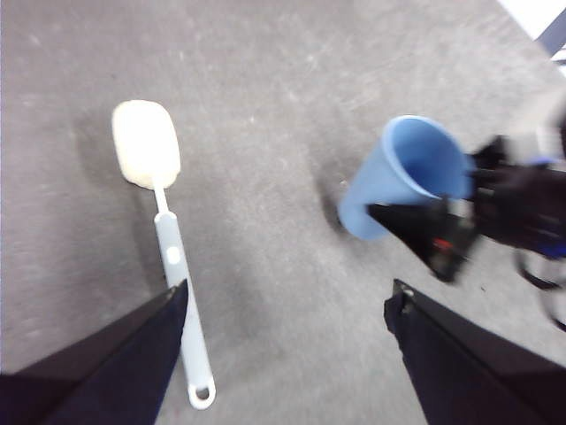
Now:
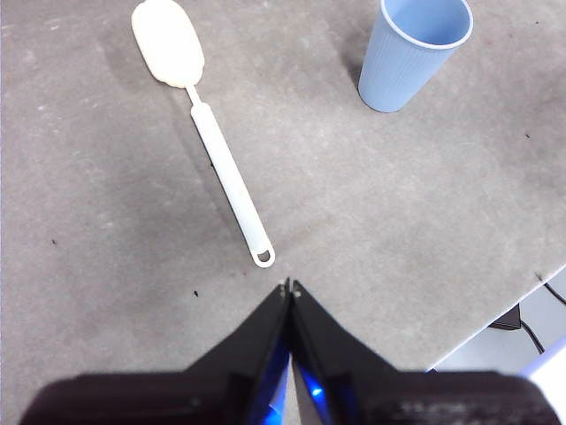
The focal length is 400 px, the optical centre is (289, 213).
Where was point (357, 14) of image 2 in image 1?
[336, 144]
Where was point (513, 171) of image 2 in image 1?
hidden
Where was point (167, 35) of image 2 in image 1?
[147, 140]
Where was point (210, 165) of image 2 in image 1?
[163, 277]
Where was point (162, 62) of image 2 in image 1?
[135, 161]
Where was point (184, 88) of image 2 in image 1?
[153, 191]
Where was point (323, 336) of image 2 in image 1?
on the gripper
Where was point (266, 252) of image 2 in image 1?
[205, 389]
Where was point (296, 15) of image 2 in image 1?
[279, 135]
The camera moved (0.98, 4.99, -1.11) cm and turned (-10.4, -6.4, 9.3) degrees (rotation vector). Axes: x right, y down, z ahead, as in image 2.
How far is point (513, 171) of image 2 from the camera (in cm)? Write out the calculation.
Match in image 1: hidden, so can't triangulate
Estimated depth ≈ 42.8 cm
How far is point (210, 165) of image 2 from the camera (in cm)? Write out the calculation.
Match in image 1: (163, 277)
Lens distortion: small
Corrected for the turn = (163, 277) rotated by (10.4, 6.4, -9.3) degrees = (218, 218)
Disparity in y = 218 − 165 = 53 px
Pixels from centre = 218 − 213 = 5 px
Depth = (focal length × move down − pixels from centre × move ahead) ÷ disparity = (400 × 4.99 − 5 × (-1.11)) ÷ 53 = (1996 − (-5.55)) ÷ 53 = 2001.55 ÷ 53 = 37.8 cm
